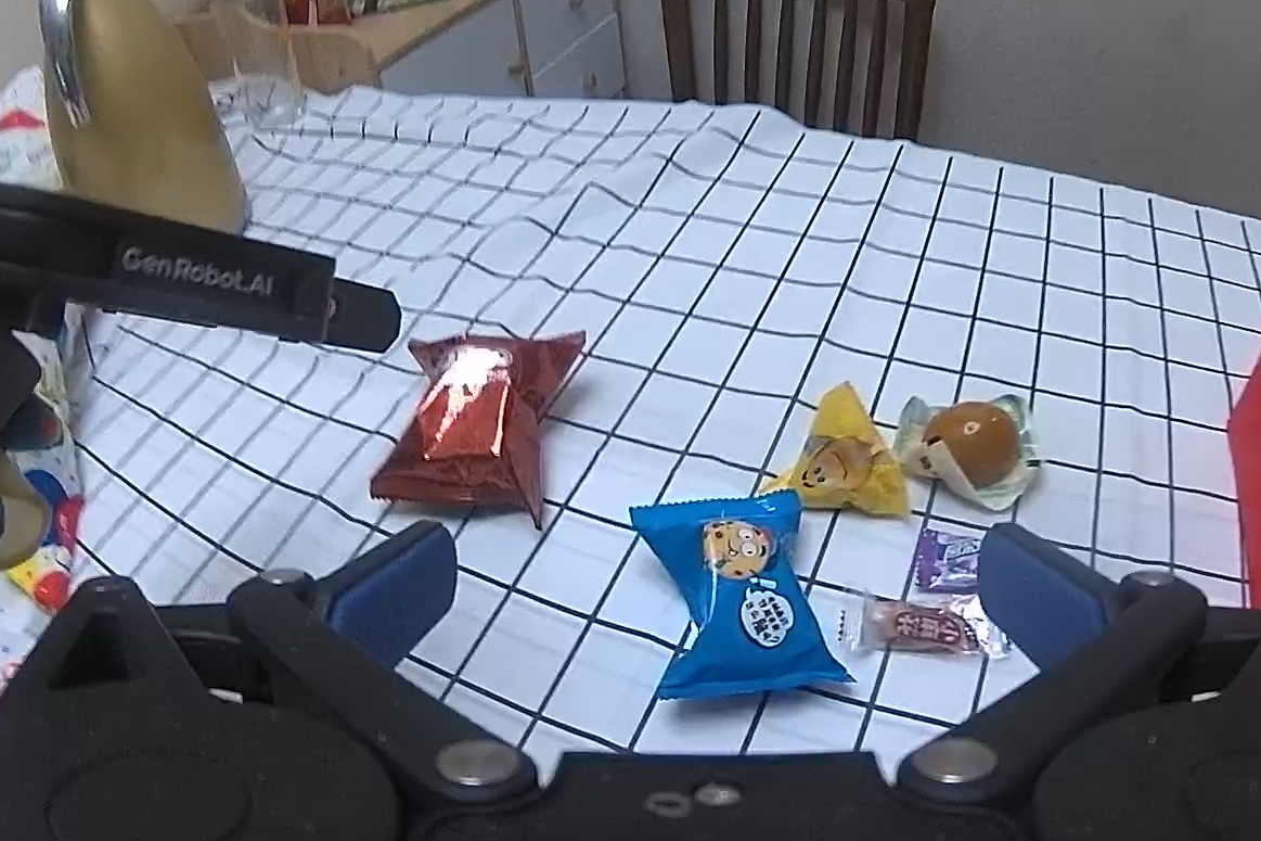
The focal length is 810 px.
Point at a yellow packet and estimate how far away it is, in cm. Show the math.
Location: (846, 463)
Edge pixels: (807, 434), (907, 491)
Span in the image = sqrt((907 - 807)**2 + (491 - 434)**2) = 115 px
Real span ~ 4.7 cm
Distance from the camera = focal length * real span / span in the image = 810 * 4.7 / 115 = 33.1 cm
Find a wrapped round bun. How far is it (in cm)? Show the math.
Location: (972, 449)
Edge pixels: (965, 401), (967, 503)
Span in the image = sqrt((967 - 965)**2 + (503 - 401)**2) = 102 px
Real span ~ 4.4 cm
Distance from the camera = focal length * real span / span in the image = 810 * 4.4 / 102 = 34.9 cm
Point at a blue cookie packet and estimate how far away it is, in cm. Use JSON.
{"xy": [743, 596], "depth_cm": 26.5}
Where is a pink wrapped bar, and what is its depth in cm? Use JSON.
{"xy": [927, 625], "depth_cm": 28.0}
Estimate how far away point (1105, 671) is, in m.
0.069
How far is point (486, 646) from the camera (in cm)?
28.9
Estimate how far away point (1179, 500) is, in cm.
32.3
